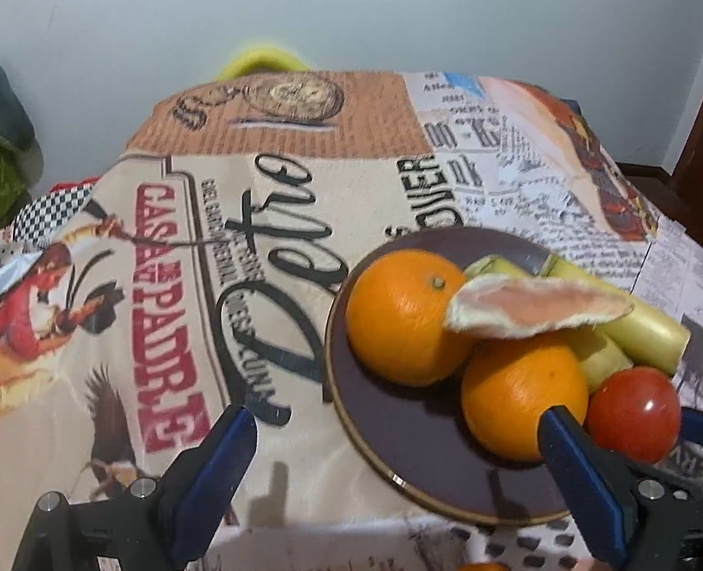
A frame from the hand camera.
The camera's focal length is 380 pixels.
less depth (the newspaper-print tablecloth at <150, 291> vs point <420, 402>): Point <420, 402>
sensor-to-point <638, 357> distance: 170 mm
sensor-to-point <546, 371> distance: 145 mm
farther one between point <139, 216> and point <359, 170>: Point <359, 170>
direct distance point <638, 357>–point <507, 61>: 1362 mm
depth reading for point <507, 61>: 1138 mm
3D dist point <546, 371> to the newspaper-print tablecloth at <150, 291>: 245 mm
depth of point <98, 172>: 1134 mm
